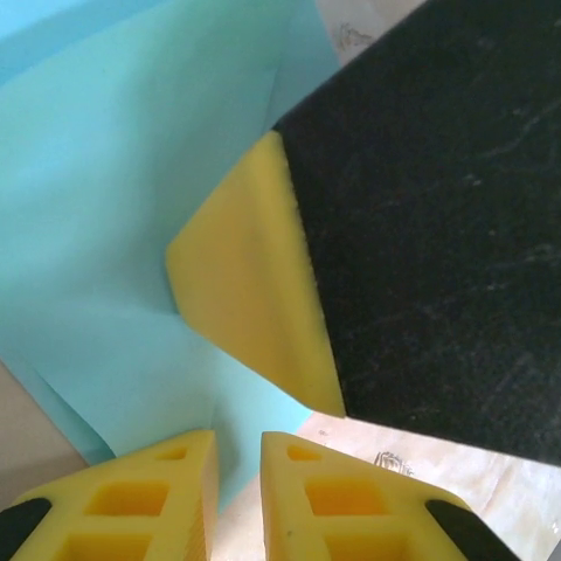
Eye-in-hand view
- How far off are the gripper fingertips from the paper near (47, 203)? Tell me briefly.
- About 2.4in.
